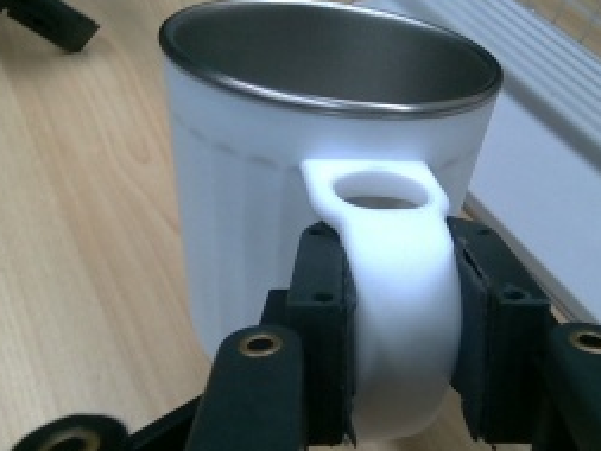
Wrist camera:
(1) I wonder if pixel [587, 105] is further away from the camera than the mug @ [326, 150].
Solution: yes
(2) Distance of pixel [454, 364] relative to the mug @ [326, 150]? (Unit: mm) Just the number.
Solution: 44
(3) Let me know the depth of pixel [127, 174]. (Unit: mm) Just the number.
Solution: 261
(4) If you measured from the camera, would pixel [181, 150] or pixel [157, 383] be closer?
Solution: pixel [181, 150]
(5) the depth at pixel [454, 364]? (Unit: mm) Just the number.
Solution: 84
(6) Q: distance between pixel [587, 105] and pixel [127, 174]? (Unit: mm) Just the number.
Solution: 254
